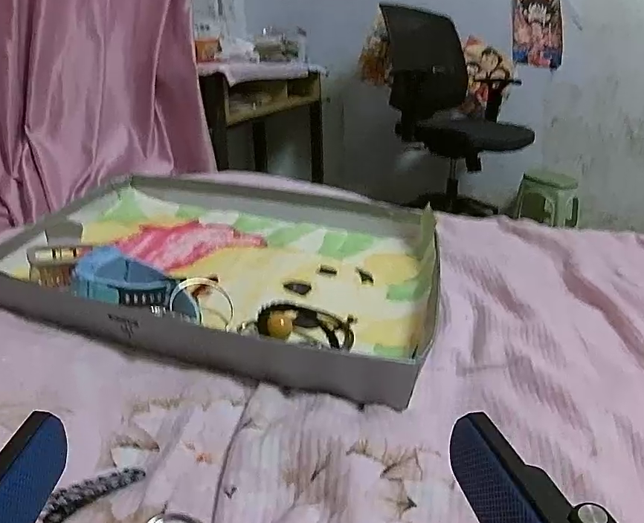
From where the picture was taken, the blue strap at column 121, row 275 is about 31 cm away.
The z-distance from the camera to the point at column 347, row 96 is 205 cm.
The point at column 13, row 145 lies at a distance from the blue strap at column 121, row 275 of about 73 cm.
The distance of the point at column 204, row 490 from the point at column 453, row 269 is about 31 cm.
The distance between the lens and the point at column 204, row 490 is 18 cm.
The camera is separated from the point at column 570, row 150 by 188 cm.
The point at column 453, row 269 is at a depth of 41 cm.
